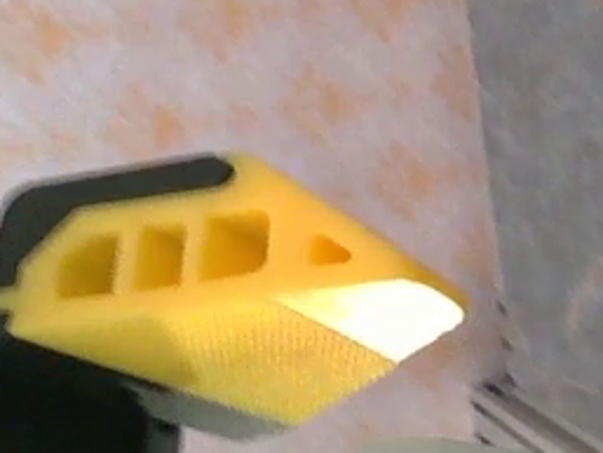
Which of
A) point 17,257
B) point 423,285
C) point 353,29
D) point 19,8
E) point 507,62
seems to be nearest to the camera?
point 423,285

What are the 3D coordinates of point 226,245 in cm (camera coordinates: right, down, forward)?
(-1.0, 0.3, 13.3)

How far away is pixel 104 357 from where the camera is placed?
140 mm

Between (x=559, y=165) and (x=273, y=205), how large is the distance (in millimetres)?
435

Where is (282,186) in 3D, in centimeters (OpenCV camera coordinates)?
(-0.2, -0.6, 13.2)

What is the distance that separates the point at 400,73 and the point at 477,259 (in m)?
0.164

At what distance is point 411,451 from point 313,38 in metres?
0.633

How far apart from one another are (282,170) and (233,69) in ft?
0.267

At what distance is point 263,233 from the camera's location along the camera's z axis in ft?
0.435

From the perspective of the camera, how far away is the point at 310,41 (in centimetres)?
69.3

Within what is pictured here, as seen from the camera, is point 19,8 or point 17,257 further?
point 19,8

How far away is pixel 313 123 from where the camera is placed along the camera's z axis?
2.302ft

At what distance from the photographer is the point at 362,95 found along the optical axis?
707 millimetres

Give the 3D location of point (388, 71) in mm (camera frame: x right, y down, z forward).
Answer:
(68, -119, 709)

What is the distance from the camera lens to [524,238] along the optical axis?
60.3 centimetres

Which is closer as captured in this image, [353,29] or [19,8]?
[19,8]

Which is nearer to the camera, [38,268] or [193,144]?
[38,268]

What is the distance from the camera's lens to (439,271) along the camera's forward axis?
0.739 m

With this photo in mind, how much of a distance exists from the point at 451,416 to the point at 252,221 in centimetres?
66.2

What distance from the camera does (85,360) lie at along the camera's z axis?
14.5cm

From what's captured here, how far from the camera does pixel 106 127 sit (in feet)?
2.196

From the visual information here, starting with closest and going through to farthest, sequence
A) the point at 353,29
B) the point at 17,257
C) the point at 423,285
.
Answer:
1. the point at 423,285
2. the point at 17,257
3. the point at 353,29
